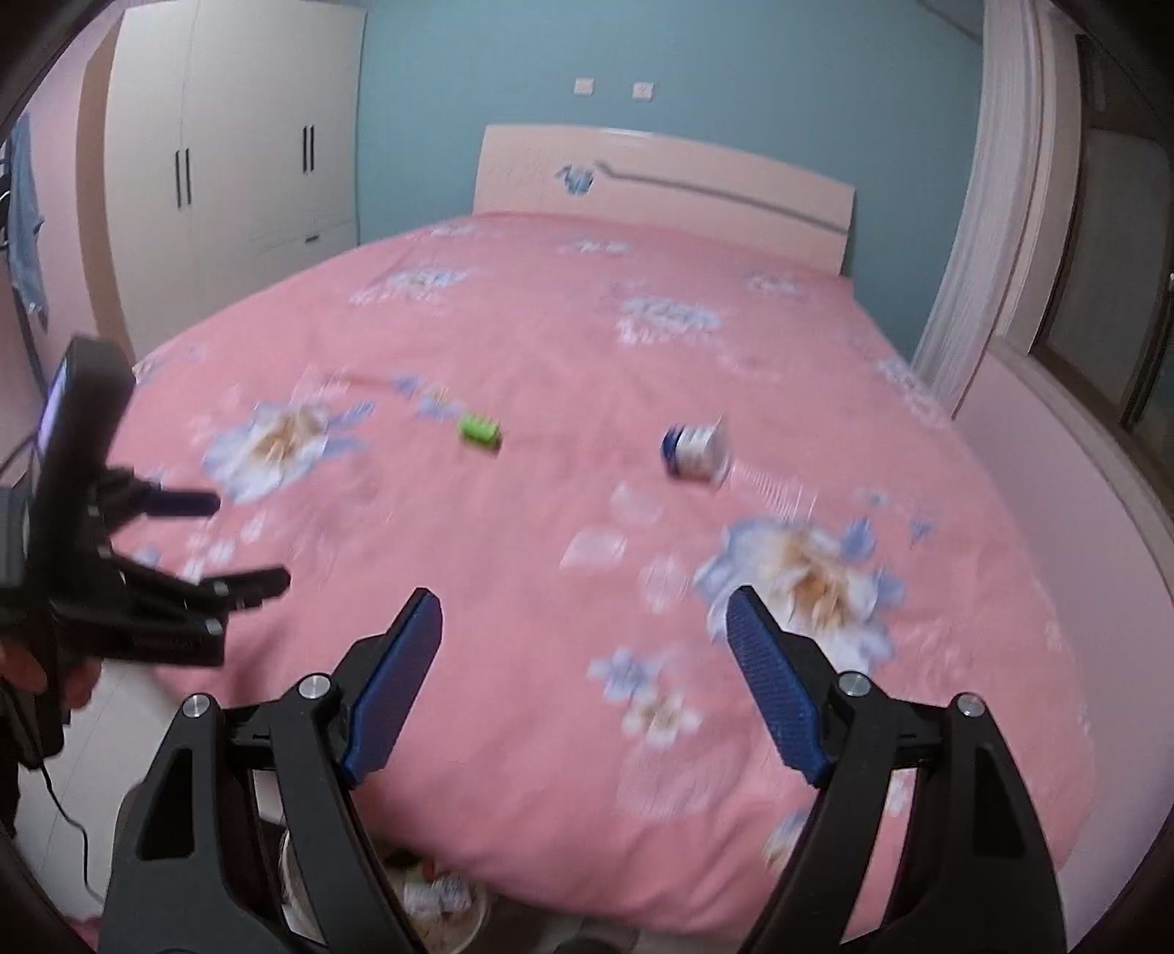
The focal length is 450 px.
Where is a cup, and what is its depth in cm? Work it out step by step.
Location: (695, 450)
Edge pixels: (662, 460), (728, 450)
Size in the image = √((728 - 662)² + (460 - 450)²) = 67 px
Real size ≈ 7.3 cm
Depth = focal length × real size / size in the image = 450 × 7.3 / 67 = 49.0 cm
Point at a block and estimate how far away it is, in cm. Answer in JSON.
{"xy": [481, 432], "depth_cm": 47.7}
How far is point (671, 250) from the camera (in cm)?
145.9
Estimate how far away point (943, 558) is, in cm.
39.8
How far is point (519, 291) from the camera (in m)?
0.927
